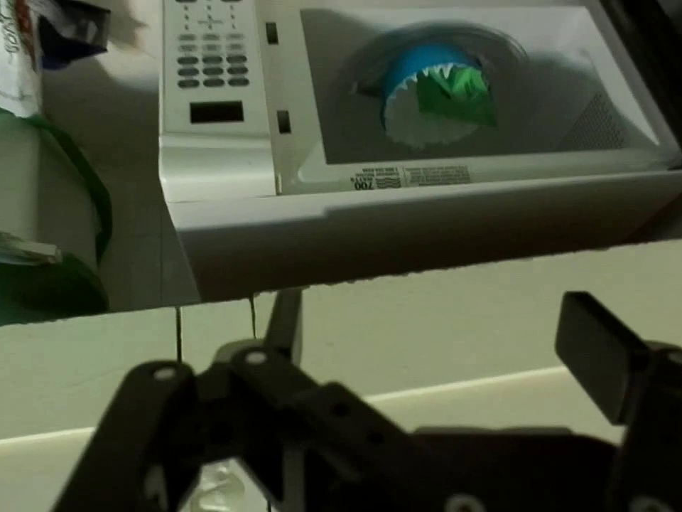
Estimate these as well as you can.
[request] Work out whether the spot at column 334, row 137 or the spot at column 588, row 183 is the more distant one.
[reply] spot at column 334, row 137
[request] Work out whether the spot at column 511, row 197 or the blue cup at column 434, row 64 is the more distant one.
[reply] blue cup at column 434, row 64
[request] Work out whether the spot at column 52, row 279 or the spot at column 415, row 462 is the more distant one.
[reply] spot at column 52, row 279
[request] Work out whether the spot at column 298, row 409 or the spot at column 579, row 277 is the more distant one.
[reply] spot at column 579, row 277
[request] Distance of the spot at column 511, row 197 relative to the blue cup at column 434, row 64? I need it in centimetres. Leave out the unit.
[reply] 16.5
